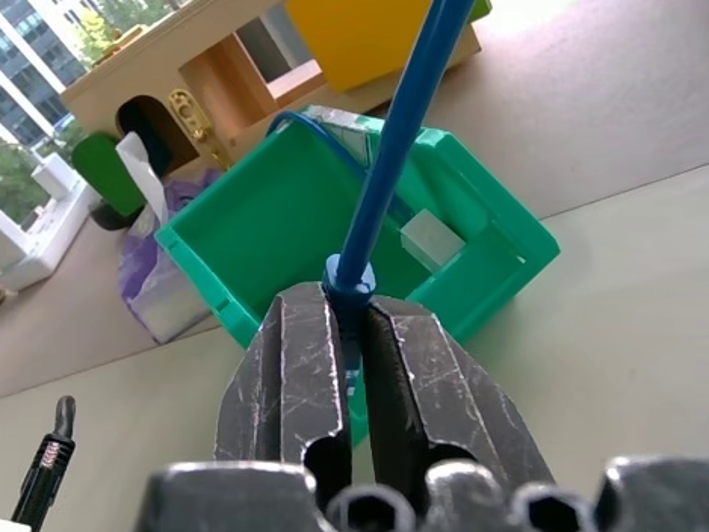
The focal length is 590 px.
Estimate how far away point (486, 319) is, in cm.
23.4
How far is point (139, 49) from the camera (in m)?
0.427
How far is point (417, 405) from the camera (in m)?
0.068
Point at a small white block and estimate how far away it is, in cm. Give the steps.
Location: (431, 236)
Endpoints: (414, 258), (445, 223)
Span in pixels = sqrt((445 - 414)**2 + (258 - 223)**2) = 47 px
Real span ~ 2.2 cm
Distance = focal length * real span / span in pixels = 590 * 2.2 / 47 = 27.6 cm
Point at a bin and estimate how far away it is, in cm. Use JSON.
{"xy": [263, 219], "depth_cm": 35.0}
